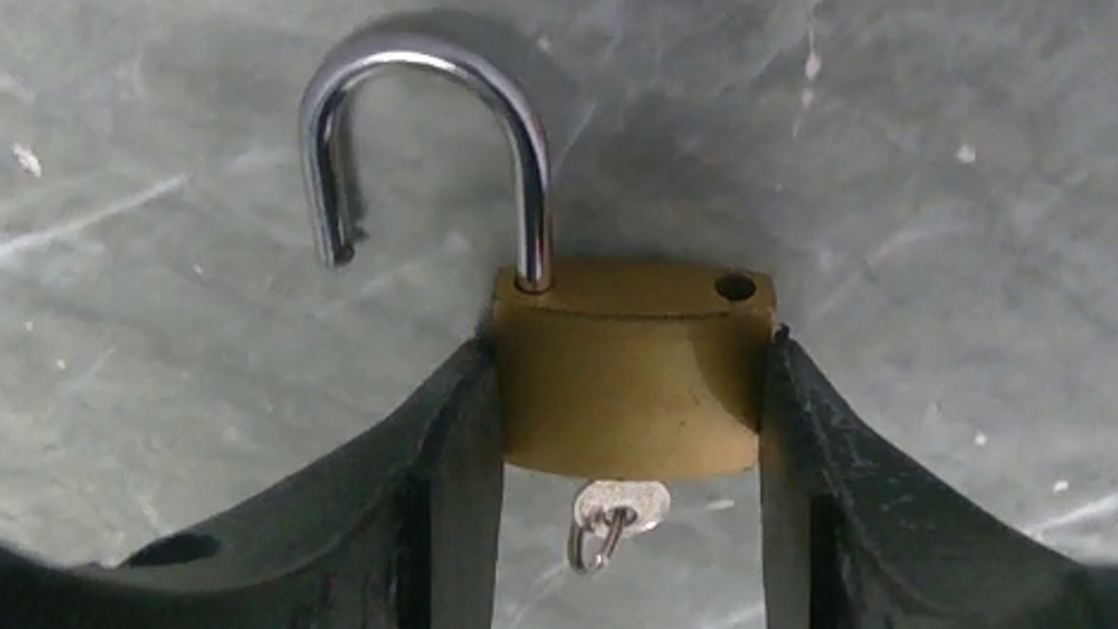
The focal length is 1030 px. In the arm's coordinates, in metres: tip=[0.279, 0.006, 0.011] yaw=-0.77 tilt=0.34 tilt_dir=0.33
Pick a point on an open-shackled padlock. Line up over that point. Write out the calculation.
Open-shackled padlock: pixel (625, 334)
Where the gripper would land: (642, 353)
Error right in the picture ≈ -0.003 m
Error up in the picture ≈ 0.013 m
Picture right, in the arm's axes = (cos(yaw), sin(yaw)) = (cos(-0.77), sin(-0.77)) = (0.718, -0.696)
Picture up, in the arm's axes = (-sin(yaw), cos(yaw)) = (0.696, 0.718)
Move = error right × picture right + error up × picture up = -0.003 × (0.718, -0.696) + 0.013 × (0.696, 0.718) = (0.007, 0.011) m
Target = tip + move = (0.279, 0.006) + (0.007, 0.011) = (0.286, 0.017) m
Length of the move = √(0.007² + 0.011²) = 0.013 m
Lined up to begin with (within 0.02 m)? 0.013 < 0.02, so yes
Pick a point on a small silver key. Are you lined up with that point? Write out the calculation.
Small silver key: pixel (620, 506)
Where the gripper would land: (642, 353)
Error right in the picture ≈ -0.004 m
Error up in the picture ≈ -0.026 m
Picture right, in the arm's axes = (cos(yaw), sin(yaw)) = (cos(-0.77), sin(-0.77)) = (0.718, -0.696)
Picture up, in the arm's axes = (-sin(yaw), cos(yaw)) = (0.696, 0.718)
Move = error right × picture right + error up × picture up = -0.004 × (0.718, -0.696) + (-0.026) × (0.696, 0.718) = (-0.021, -0.016) m
Target = tip + move = (0.279, 0.006) + (-0.021, -0.016) = (0.258, -0.010) m
Length of the move = √((-0.021)² + (-0.016)²) = 0.026 m
Lined up (within 0.02 m)? 0.026 ≥ 0.02, so no
